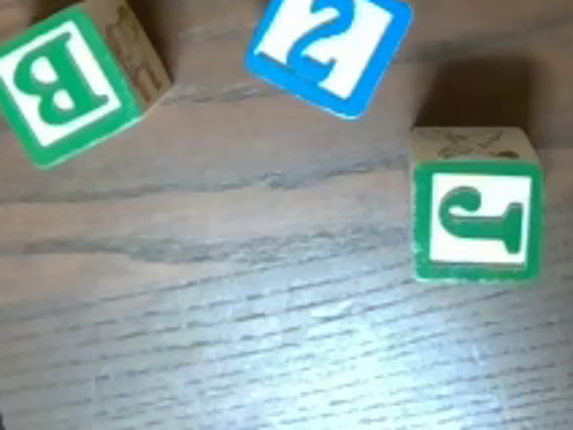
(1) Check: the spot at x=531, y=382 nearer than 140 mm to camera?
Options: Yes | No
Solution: No
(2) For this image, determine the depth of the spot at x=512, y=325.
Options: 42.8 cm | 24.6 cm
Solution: 24.6 cm
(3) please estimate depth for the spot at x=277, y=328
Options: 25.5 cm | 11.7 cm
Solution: 25.5 cm
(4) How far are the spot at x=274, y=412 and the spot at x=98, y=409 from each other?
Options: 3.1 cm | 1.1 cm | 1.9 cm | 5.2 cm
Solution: 5.2 cm
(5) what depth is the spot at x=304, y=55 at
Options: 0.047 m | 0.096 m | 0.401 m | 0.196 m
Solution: 0.196 m
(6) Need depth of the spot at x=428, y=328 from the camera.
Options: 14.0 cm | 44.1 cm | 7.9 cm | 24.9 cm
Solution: 24.9 cm
